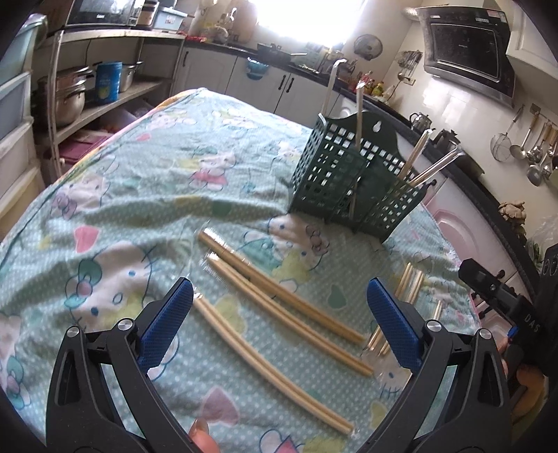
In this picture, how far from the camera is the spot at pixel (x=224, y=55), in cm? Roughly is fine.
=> 116cm
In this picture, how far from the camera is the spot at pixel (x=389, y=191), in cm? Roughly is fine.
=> 26cm
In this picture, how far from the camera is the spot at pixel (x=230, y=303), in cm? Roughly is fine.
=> 17cm
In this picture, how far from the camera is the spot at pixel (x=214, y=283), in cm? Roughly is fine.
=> 17cm
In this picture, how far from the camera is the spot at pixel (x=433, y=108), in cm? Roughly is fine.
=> 111cm
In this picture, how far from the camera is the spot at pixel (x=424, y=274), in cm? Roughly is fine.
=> 30cm
